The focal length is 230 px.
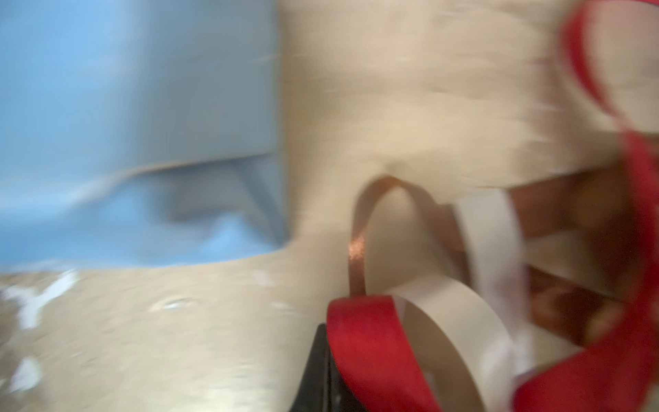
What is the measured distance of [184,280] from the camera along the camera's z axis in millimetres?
108

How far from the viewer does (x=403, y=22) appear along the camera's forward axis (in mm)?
120

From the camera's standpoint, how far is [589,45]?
108 millimetres

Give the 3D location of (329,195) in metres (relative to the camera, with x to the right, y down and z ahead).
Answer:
(0.001, -0.004, 0.108)

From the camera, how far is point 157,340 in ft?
0.344

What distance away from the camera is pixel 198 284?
0.351 ft

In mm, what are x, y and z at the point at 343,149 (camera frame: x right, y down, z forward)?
(7, -25, 112)

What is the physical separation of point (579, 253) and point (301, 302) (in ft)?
0.381

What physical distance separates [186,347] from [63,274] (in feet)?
0.243

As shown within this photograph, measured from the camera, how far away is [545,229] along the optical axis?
3.76 inches

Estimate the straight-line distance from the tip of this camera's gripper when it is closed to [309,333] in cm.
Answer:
0.9

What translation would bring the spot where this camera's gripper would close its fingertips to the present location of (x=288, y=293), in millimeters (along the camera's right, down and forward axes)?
(-18, -14, 7)

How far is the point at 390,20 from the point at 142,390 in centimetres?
20.4

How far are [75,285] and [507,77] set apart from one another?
0.754 ft

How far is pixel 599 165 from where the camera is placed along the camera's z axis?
99 mm

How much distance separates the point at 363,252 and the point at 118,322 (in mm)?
119

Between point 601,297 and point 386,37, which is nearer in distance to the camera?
point 601,297

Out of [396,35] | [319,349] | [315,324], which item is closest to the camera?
[319,349]

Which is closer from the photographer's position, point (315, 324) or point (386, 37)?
point (315, 324)

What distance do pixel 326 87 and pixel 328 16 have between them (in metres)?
0.040

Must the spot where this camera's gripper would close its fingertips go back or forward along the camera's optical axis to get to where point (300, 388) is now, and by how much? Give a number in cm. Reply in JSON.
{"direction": "back", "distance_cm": 3.2}

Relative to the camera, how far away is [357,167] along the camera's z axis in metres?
0.109

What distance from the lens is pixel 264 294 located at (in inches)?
4.07

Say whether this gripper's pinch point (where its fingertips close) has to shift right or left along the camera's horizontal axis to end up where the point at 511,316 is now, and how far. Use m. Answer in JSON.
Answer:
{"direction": "right", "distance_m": 0.071}

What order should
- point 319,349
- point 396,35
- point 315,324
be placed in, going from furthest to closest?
point 396,35 > point 315,324 > point 319,349

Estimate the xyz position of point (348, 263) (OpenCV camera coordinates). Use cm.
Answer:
(0.9, 2.4, 10.2)
